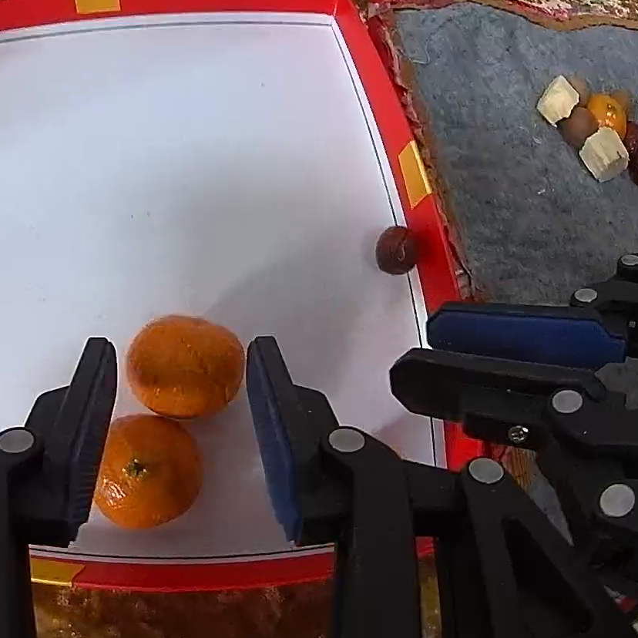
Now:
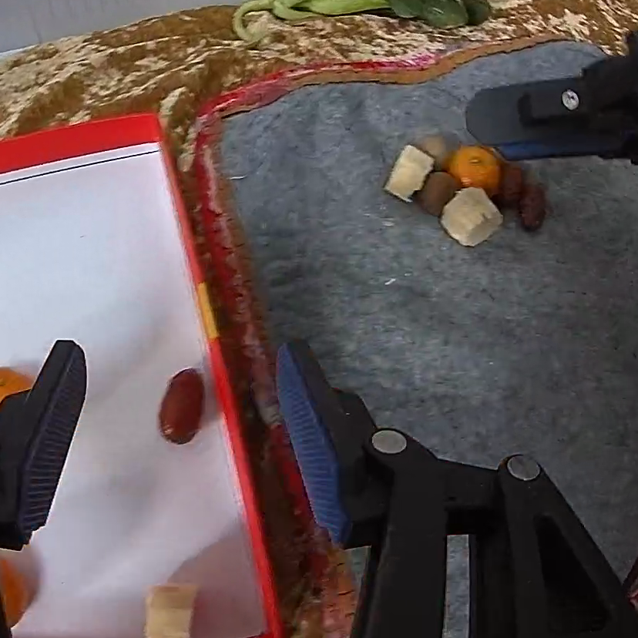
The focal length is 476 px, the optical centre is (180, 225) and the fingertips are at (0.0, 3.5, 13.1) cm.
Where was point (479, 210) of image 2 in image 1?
[615, 149]
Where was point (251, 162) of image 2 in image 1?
[429, 53]
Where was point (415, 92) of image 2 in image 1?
[556, 36]
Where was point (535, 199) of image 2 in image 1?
out of view
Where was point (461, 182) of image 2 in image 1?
[599, 122]
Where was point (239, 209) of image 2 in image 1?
[421, 91]
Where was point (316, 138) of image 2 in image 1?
[479, 49]
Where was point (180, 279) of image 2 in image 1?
[366, 143]
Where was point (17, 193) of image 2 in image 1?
[176, 39]
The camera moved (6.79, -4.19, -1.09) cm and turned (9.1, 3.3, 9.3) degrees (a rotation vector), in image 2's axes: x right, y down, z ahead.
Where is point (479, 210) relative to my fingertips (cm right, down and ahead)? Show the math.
In image 1: (615, 149)
Lens distortion: too large to triangulate
Depth by eye ≈ 20.5 cm
Right of the camera ≈ 15.1 cm
Down from the camera ≈ -0.8 cm
From the fingertips = (right, down, depth) − fingertips = (15.1, -0.8, 20.5) − (0.0, 3.5, 13.1) = (15.1, -4.3, 7.4) cm
Would the fingertips close on that exact spot? no
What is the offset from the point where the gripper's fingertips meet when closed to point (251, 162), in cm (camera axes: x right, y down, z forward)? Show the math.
In image 1: (429, 53)
Lens distortion: too large to triangulate
Depth by eye ≈ 24.4 cm
Right of the camera = (x − centre x) × depth / focal length = (251 − 180) × 24.4 / 476 = 3.6 cm
Down from the camera = (y − centre y) × depth / focal length = (162 − 225) × 24.4 / 476 = -3.2 cm
From the fingertips = (right, down, depth) − fingertips = (3.6, -3.2, 24.4) − (0.0, 3.5, 13.1) = (3.6, -6.7, 11.3) cm
Would the fingertips close on that exact spot? no
